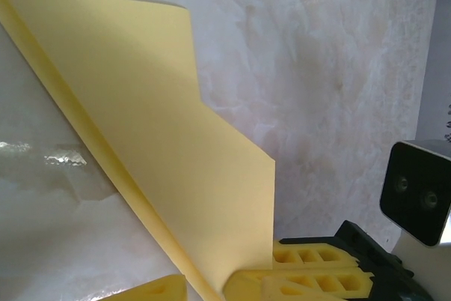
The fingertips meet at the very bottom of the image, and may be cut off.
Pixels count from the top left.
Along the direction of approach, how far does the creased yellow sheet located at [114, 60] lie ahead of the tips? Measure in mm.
42
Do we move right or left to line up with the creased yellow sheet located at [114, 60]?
left
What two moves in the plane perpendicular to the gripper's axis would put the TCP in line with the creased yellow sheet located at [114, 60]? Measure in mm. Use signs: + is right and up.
[-39, 65]
